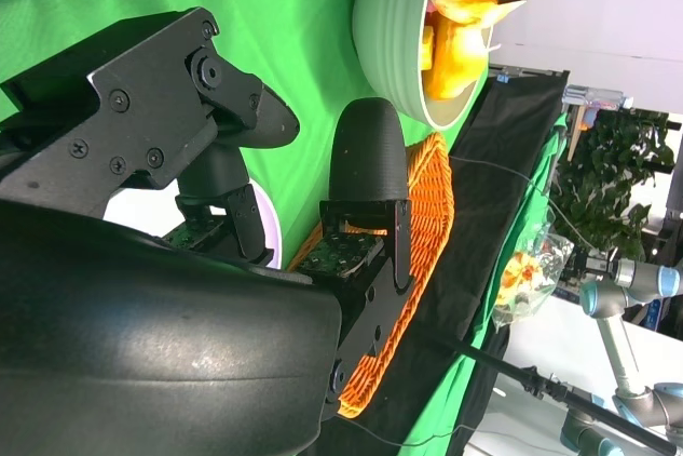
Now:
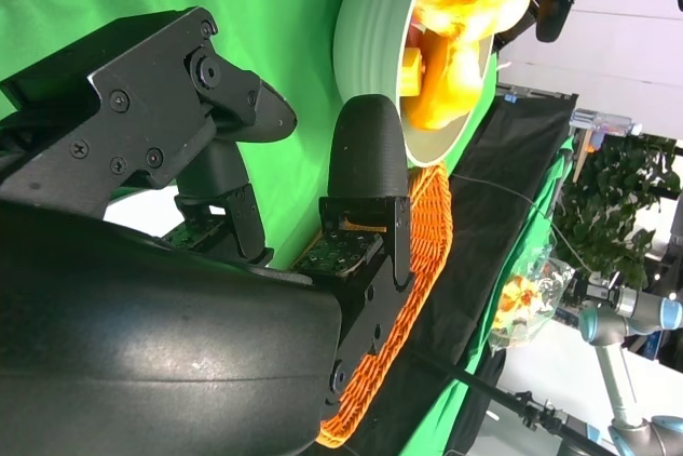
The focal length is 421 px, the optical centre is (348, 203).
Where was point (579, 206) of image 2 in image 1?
[575, 185]
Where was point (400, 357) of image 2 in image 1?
[407, 336]
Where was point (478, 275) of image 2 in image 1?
[479, 253]
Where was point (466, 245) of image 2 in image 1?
[467, 224]
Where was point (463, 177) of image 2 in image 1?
[459, 159]
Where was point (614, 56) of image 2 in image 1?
[603, 33]
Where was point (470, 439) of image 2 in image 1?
[480, 413]
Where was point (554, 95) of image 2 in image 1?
[545, 73]
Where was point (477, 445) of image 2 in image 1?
[486, 421]
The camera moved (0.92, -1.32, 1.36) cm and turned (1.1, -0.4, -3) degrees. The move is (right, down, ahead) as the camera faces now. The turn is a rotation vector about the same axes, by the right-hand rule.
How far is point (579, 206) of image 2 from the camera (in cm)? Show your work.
Match in image 1: (575, 185)
Lens distortion: small
Without the rotation = (575, 185) rotated by (-1.1, 0.4, 3) degrees = (579, 205)
Shift in y = 205 - 206 = -1 px, too small to triangulate
Estimated depth ~ 410.9 cm
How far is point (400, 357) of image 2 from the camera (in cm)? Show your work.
Match in image 1: (407, 336)
Lens distortion: small
Without the rotation = (407, 336) rotated by (-1.1, 0.4, 3) degrees = (403, 348)
Shift in y = 348 - 357 = -9 px, too small to triangulate
Estimated depth ~ 93.3 cm
